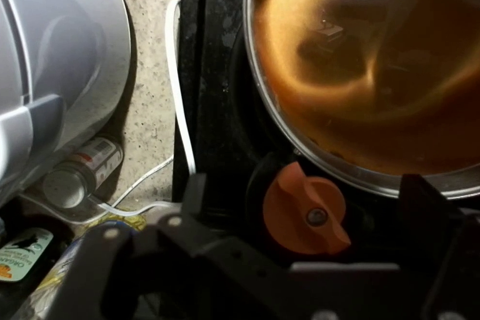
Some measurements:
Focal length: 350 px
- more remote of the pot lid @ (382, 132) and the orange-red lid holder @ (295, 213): the pot lid
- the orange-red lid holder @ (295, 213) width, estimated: 6.0 cm
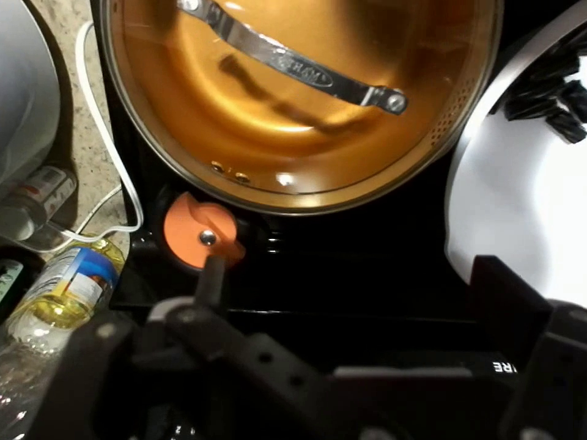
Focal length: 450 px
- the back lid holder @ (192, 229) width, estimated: 6.2 cm
